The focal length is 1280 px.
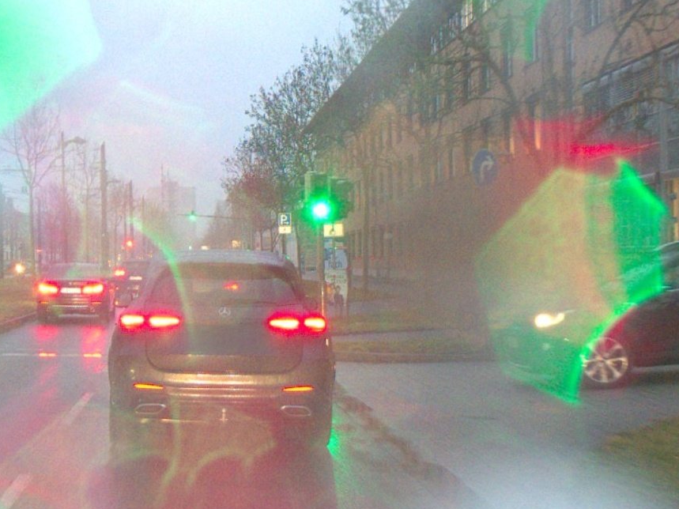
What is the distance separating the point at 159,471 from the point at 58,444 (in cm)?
77

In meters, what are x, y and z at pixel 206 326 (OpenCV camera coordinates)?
(-1.00, 0.52, 9.61)

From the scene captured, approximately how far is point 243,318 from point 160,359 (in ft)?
2.29

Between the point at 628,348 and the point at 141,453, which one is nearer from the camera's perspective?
the point at 141,453

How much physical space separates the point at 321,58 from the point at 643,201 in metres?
14.4

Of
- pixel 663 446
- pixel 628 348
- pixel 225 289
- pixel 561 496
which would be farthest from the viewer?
pixel 628 348

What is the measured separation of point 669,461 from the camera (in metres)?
8.65

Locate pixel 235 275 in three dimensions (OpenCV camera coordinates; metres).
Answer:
(-0.80, 0.15, 9.68)

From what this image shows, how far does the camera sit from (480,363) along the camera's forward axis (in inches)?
773

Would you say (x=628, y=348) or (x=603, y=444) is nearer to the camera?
(x=603, y=444)

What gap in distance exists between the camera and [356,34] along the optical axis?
21636mm

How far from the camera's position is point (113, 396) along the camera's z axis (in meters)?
9.46

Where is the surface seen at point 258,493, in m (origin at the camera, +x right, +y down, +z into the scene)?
(-0.60, 1.70, 9.49)

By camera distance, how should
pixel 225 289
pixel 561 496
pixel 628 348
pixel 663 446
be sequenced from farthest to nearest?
pixel 628 348
pixel 225 289
pixel 663 446
pixel 561 496

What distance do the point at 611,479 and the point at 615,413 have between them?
4240mm

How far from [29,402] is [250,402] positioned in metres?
1.66

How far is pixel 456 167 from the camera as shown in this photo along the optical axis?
64.8 feet

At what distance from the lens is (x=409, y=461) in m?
9.95

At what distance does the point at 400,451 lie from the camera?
9835 millimetres

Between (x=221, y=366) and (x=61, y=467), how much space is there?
54.9 inches

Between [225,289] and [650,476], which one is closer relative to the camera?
[650,476]

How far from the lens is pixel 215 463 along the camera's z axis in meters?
9.57

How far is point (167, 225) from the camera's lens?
31.4 feet
